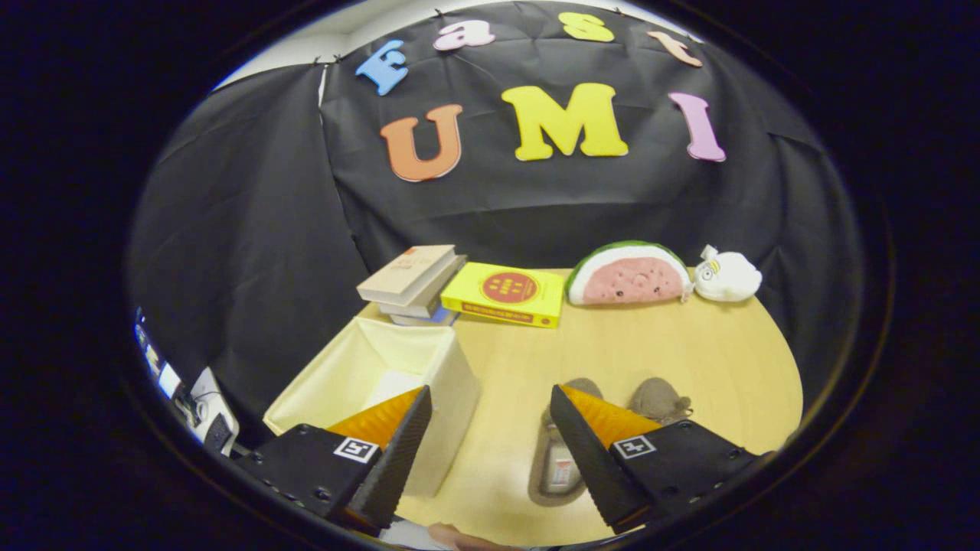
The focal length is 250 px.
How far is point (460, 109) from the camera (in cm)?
65.8
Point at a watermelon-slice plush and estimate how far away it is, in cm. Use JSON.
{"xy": [628, 276], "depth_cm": 48.8}
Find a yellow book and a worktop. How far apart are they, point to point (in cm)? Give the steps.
Yellow book: at (505, 295), depth ~ 54.9 cm
Worktop: at (650, 343), depth ~ 39.7 cm
Offset in the image plane ~ 29.8 cm
Depth offset = 54.9 - 39.7 = 15.2 cm
Distance = sqrt(offset in the image plane**2 + depth offset**2) = sqrt(29.8**2 + 15.2**2) = 33.5 cm
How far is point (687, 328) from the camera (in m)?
0.399
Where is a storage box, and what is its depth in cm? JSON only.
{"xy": [367, 360], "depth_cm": 34.6}
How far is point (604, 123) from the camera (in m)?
0.569
